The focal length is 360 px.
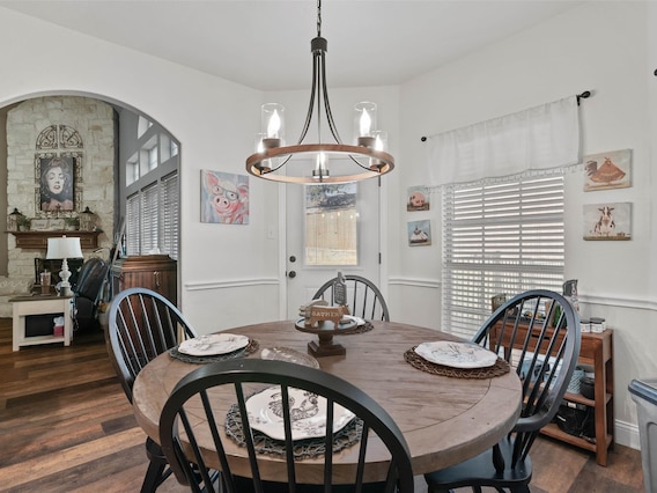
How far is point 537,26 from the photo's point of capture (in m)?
2.53

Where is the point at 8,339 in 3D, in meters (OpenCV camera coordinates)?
(-3.93, 1.14, 4.32)

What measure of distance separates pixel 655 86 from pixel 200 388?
2.71 meters

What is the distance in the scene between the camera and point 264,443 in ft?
2.52

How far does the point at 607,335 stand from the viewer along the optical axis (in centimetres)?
211

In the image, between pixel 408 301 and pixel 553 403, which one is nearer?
pixel 553 403

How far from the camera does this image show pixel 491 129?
273cm

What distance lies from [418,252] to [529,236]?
0.94 meters

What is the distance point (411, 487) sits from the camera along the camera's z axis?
643 millimetres

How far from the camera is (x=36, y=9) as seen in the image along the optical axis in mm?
2288

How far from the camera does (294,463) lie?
698 mm

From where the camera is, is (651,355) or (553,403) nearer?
(553,403)

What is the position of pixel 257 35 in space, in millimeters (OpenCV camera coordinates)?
(-520, -1537, 2614)

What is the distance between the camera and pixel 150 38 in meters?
2.65

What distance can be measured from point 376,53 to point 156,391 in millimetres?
2831

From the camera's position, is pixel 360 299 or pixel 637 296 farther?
pixel 360 299

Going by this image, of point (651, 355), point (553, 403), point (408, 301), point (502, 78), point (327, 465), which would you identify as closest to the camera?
point (327, 465)

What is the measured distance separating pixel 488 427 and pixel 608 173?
6.68 ft

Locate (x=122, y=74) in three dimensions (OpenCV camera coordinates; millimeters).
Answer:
(-1596, -1326, 2744)

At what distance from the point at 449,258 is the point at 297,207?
4.89 feet

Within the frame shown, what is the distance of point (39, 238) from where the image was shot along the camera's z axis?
5.63m

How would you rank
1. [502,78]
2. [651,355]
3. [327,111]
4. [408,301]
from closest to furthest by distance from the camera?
[327,111]
[651,355]
[502,78]
[408,301]

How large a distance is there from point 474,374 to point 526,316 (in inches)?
53.7
